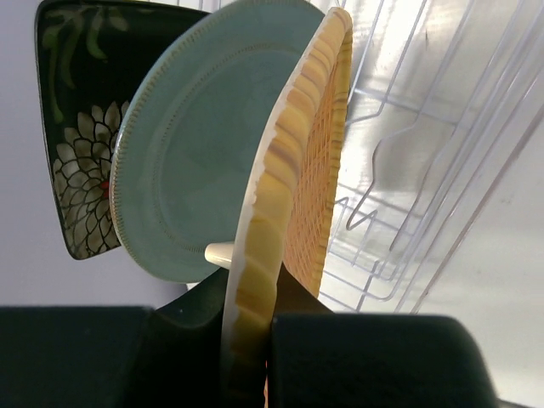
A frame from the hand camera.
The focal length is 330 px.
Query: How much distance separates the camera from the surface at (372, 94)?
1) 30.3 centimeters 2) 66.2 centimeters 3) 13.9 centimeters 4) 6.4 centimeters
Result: 1)
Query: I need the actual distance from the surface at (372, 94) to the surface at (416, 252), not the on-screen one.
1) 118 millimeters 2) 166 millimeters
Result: 2)
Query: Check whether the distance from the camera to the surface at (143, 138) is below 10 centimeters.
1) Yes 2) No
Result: 2)
